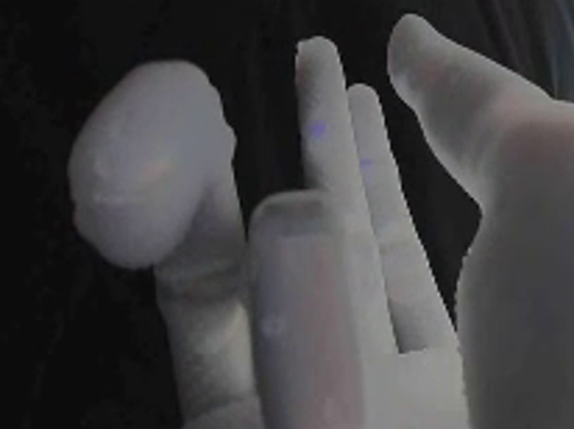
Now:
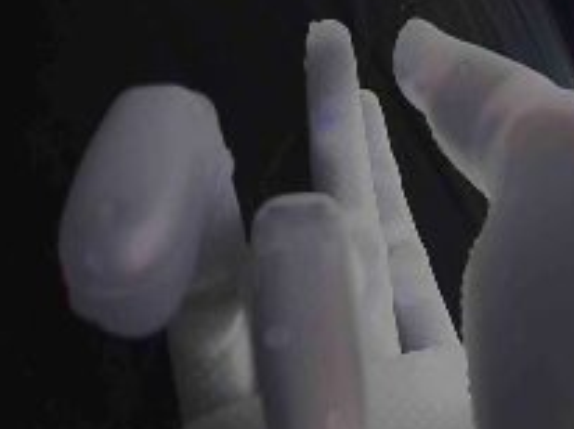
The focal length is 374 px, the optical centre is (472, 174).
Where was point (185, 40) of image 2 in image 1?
out of view
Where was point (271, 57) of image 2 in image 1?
out of view
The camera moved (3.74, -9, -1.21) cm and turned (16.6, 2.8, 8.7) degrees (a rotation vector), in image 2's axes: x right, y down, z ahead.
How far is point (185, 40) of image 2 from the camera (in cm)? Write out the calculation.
In image 1: out of view, so can't triangulate
Depth ~ 55.7 cm
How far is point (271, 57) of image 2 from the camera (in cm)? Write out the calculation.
In image 1: out of view, so can't triangulate
Depth ~ 72.7 cm
